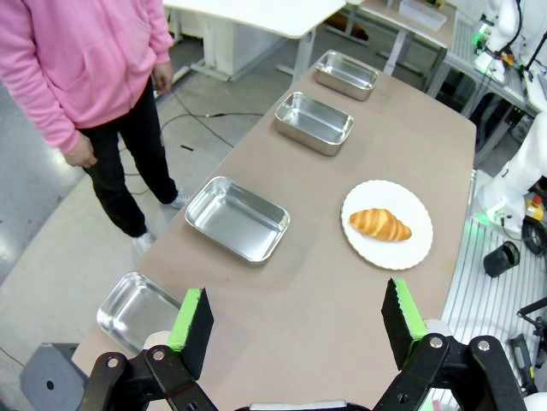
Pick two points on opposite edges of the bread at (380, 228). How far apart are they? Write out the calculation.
Physical size ≈ 6.6 cm
Edge pixels: (380, 209), (380, 240)
Size in pixels = 240 − 209 = 31 px
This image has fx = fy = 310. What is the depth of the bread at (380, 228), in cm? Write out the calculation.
Depth = focal length × physical size ÷ size in pixels = 310 × 6.6 ÷ 31 = 66.0 cm
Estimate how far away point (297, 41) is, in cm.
257.7
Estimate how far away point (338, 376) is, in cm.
50.3
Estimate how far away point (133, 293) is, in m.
0.534
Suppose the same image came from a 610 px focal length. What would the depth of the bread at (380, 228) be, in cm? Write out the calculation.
Depth = focal length × physical size ÷ size in pixels = 610 × 6.6 ÷ 31 = 129.9 cm
